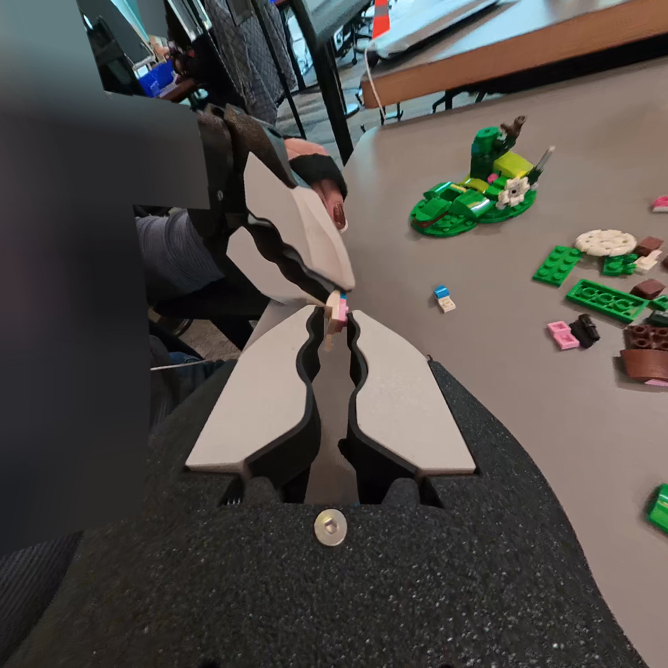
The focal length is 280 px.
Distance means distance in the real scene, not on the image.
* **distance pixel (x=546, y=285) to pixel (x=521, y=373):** 67 mm
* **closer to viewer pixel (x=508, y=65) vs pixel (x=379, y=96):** pixel (x=508, y=65)
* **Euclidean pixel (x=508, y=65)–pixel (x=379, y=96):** 148 mm
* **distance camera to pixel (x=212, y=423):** 72 mm
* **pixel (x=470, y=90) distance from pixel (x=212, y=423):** 488 mm
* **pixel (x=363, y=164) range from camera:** 357 mm
